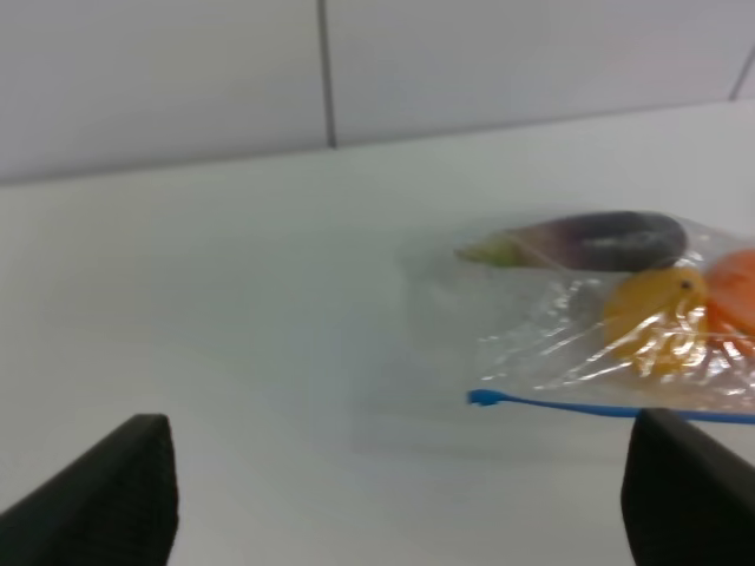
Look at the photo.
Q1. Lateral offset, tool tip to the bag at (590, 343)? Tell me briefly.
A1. About 0.137 m right.

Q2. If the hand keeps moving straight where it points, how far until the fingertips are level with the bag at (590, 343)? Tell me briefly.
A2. 0.327 m in the pointing direction.

